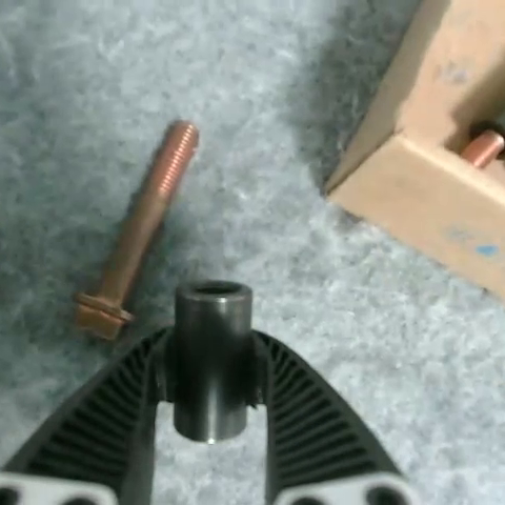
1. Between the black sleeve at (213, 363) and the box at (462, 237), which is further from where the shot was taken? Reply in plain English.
The box is further away.
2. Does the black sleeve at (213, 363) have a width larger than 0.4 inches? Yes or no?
Yes
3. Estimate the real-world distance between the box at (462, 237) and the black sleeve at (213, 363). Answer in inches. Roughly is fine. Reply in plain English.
Just about 3 inches.
